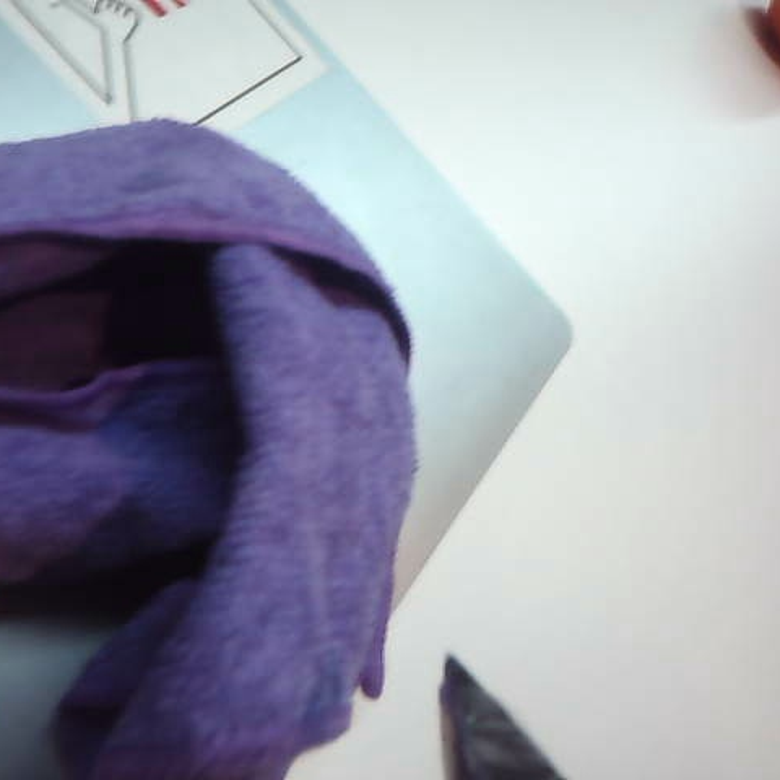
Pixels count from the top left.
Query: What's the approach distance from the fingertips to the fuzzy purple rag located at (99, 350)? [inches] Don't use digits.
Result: three inches
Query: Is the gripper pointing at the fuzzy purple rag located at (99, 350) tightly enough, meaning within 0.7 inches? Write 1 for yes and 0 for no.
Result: 0
